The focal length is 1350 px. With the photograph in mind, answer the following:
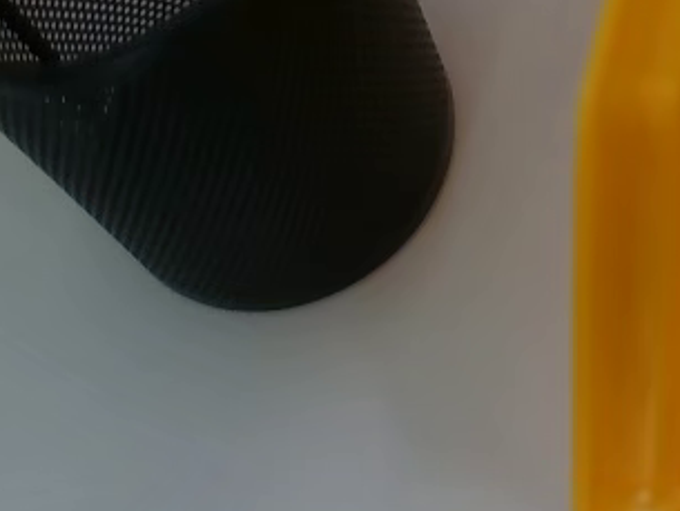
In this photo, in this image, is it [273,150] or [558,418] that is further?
[558,418]

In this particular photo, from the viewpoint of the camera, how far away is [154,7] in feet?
0.900

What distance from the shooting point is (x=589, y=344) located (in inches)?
7.11

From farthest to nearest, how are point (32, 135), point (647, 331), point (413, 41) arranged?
point (413, 41)
point (32, 135)
point (647, 331)

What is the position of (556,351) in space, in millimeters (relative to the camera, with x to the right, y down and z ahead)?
(42, 19, 263)

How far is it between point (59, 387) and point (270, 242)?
2.66 inches

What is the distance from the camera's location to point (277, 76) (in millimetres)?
212

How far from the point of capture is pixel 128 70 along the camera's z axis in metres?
0.193

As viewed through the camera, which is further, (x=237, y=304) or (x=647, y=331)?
(x=237, y=304)

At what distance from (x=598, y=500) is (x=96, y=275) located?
0.132 meters

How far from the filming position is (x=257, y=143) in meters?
0.222

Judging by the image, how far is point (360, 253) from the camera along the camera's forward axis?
0.882 ft

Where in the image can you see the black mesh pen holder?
(170,39)

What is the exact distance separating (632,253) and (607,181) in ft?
0.045

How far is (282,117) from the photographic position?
0.722 ft

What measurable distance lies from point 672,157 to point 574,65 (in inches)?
5.40

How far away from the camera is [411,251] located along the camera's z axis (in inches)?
10.97

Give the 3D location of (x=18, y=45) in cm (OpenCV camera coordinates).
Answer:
(-6.2, -4.0, 25.9)
